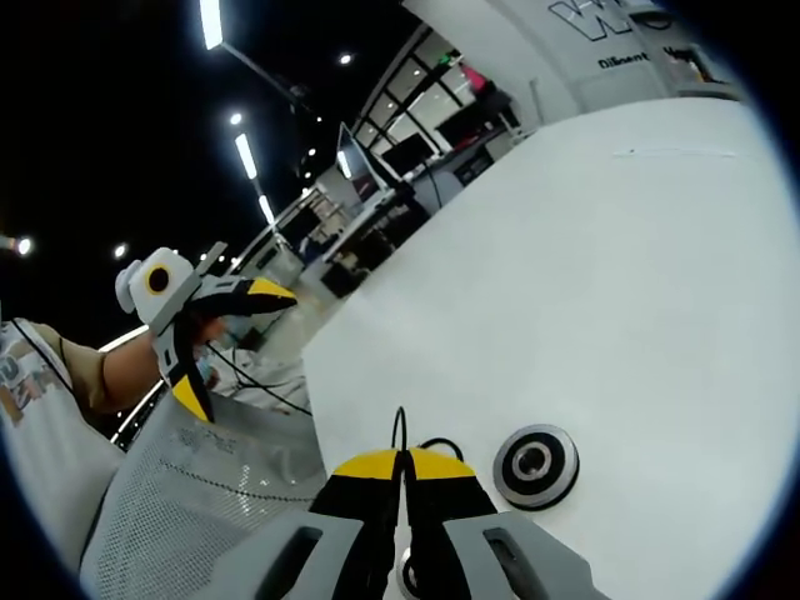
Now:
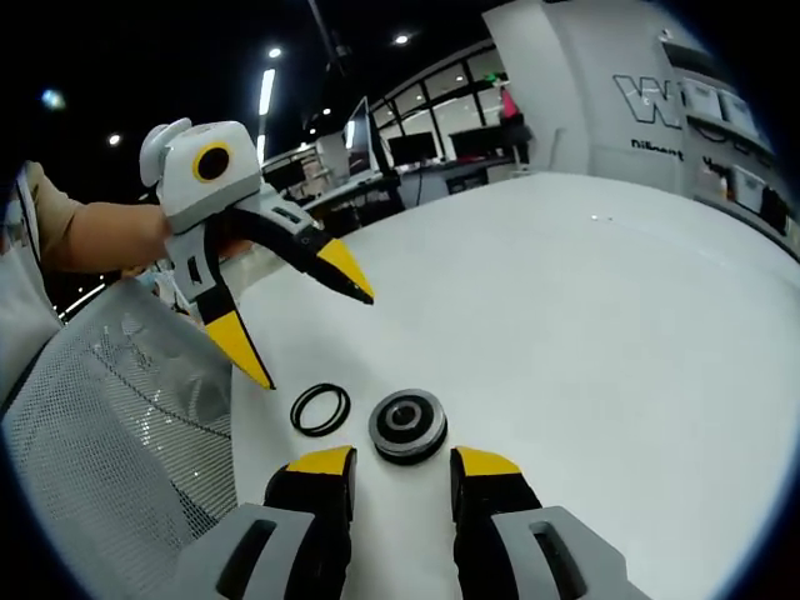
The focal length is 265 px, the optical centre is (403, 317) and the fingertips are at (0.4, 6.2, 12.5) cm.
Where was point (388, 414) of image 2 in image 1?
[513, 462]
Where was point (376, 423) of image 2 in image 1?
[502, 477]
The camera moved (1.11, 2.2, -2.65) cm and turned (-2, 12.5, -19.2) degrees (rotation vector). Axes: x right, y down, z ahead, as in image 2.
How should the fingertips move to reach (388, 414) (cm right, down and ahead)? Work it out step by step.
In image 1: (513, 462)
Lens distortion: too large to triangulate
Depth ≈ 13.8 cm
Right of the camera ≈ -0.8 cm
Down from the camera ≈ 5.3 cm
From the fingertips = (right, down, depth) - fingertips = (-0.8, 5.3, 13.8) - (0.4, 6.2, 12.5) = (-1.2, -0.9, 1.3) cm
Is that point where the fingertips would close? maybe
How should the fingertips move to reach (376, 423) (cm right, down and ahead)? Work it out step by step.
In image 1: (502, 477)
Lens distortion: too large to triangulate
Depth ≈ 13.7 cm
Right of the camera ≈ -1.4 cm
Down from the camera ≈ 5.8 cm
From the fingertips = (right, down, depth) - fingertips = (-1.4, 5.8, 13.7) - (0.4, 6.2, 12.5) = (-1.8, -0.4, 1.2) cm
Is that point where the fingertips would close? maybe
